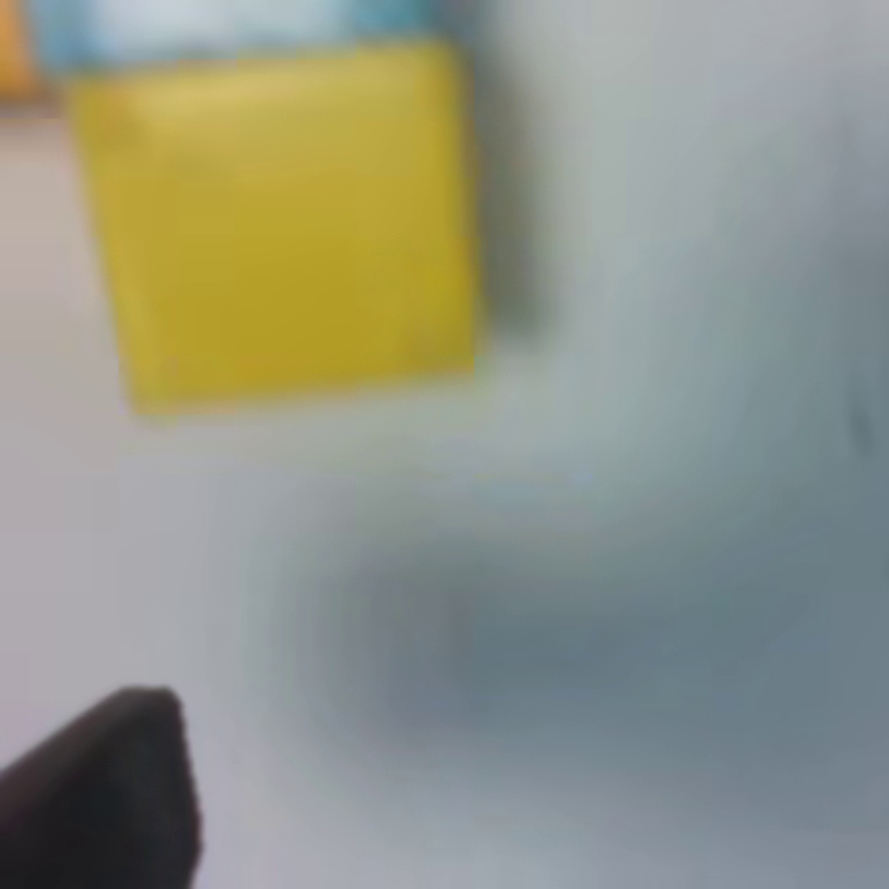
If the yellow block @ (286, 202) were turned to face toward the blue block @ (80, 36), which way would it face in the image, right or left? left
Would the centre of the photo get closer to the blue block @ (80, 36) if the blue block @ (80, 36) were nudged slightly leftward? no
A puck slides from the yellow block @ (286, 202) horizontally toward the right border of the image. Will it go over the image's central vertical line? yes
